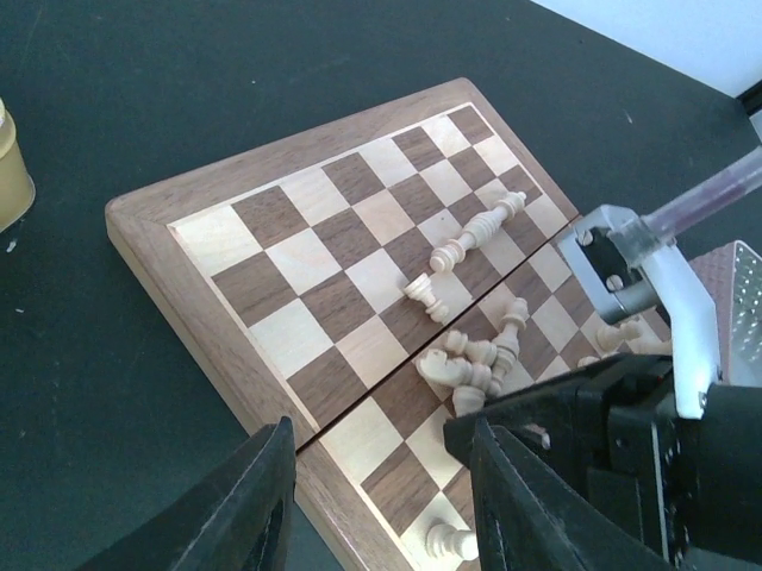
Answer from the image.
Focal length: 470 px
How far from the tips of my gripper is the board at pixel x=276, y=255? Tell me briefly. Approximately 161 mm.
